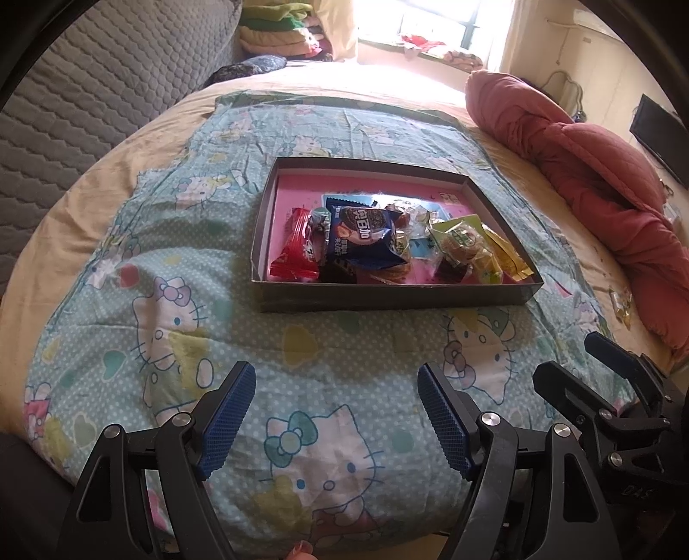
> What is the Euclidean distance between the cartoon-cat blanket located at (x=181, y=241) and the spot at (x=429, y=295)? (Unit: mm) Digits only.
260
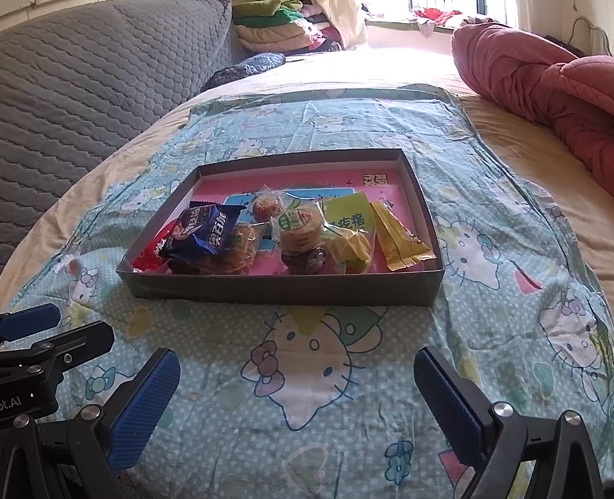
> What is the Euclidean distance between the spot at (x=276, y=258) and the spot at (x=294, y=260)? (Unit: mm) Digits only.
37
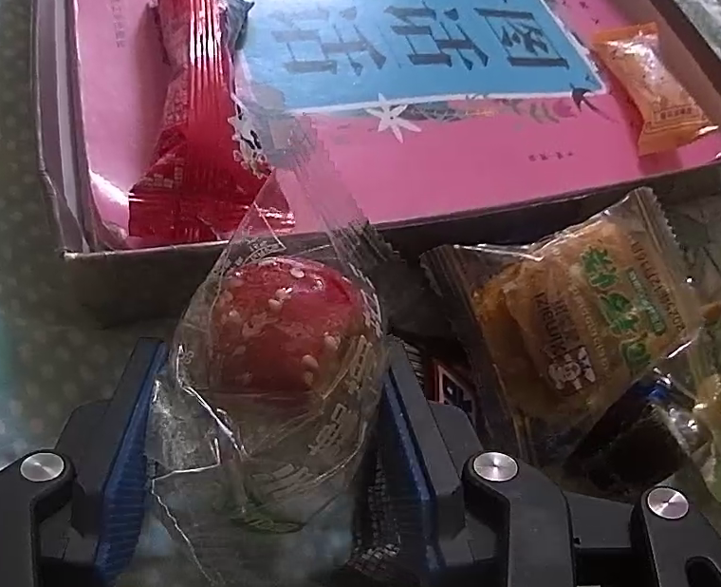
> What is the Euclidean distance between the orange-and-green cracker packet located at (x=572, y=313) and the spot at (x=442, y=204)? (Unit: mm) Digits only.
67
